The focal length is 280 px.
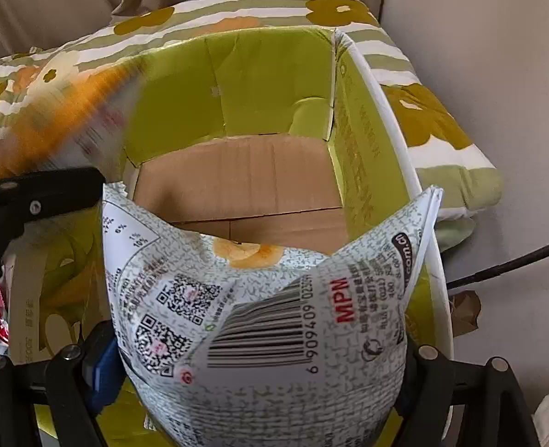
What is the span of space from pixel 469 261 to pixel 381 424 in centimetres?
75.1

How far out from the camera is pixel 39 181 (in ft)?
0.244

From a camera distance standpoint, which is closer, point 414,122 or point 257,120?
point 257,120

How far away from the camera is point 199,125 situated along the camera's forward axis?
0.292 meters

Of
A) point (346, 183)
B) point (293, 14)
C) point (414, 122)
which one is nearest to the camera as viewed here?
point (346, 183)

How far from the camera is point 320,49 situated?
0.224 m

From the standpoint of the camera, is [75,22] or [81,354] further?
[75,22]

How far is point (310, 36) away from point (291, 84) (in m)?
0.056

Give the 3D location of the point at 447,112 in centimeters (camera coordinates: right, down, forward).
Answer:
(39.8, -24.4, 51.4)

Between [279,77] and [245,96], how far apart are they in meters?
0.042

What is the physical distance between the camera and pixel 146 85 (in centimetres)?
23.3

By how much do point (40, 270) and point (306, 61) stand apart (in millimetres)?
291

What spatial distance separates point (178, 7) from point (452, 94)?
101.0cm

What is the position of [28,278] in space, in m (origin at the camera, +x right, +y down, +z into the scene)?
(-0.172, 0.040, 0.139)

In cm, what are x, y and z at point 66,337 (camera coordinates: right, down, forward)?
(-16.0, 9.1, 16.3)

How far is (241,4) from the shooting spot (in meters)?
0.783

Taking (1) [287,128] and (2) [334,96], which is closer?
(2) [334,96]

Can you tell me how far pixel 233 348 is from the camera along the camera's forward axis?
2.39 inches

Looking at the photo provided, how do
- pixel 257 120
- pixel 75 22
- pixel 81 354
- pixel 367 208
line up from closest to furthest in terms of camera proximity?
1. pixel 81 354
2. pixel 367 208
3. pixel 257 120
4. pixel 75 22

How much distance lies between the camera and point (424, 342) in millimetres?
118

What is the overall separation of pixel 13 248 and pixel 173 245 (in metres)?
0.154

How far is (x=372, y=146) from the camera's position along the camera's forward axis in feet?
0.619

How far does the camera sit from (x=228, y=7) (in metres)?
0.781
